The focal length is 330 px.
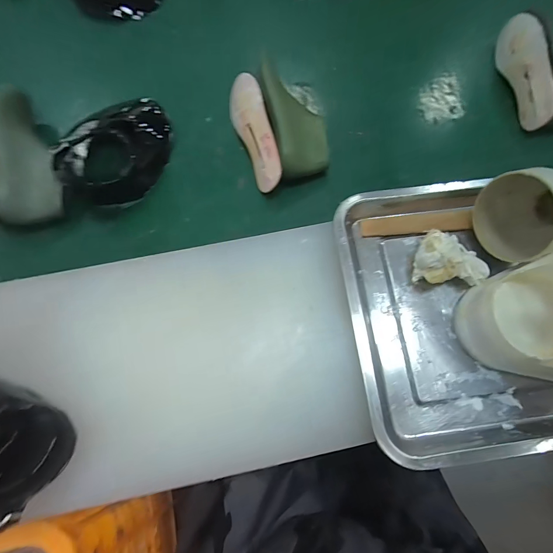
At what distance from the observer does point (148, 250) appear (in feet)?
1.46

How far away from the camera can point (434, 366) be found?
0.33 metres

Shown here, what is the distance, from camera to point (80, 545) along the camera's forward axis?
0.34 metres

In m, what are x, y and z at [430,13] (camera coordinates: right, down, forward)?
(0.439, -0.743, 0.958)

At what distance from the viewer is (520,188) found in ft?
1.15

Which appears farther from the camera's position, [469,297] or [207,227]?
[207,227]

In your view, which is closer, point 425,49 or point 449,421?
point 449,421

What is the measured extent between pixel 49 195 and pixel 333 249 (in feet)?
1.20

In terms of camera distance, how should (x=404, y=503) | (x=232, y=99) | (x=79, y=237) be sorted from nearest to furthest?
(x=404, y=503) → (x=79, y=237) → (x=232, y=99)

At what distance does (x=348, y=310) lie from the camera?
340 millimetres

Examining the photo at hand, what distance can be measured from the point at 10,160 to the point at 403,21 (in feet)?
3.71

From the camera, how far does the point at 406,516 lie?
37.2 cm

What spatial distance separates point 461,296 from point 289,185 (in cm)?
27.3

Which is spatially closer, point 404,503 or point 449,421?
point 449,421

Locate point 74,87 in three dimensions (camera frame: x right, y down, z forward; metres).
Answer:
(-0.369, -0.345, 0.653)

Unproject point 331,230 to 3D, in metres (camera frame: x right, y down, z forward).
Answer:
(0.064, -0.051, 0.373)

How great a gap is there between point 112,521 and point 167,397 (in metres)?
0.21

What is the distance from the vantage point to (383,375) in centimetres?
32.7

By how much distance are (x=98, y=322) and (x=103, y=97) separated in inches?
19.61

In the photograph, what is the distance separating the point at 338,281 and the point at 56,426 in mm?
297

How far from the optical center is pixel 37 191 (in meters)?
0.44

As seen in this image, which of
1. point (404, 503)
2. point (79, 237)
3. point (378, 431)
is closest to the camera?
point (378, 431)

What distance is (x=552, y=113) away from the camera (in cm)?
44.8
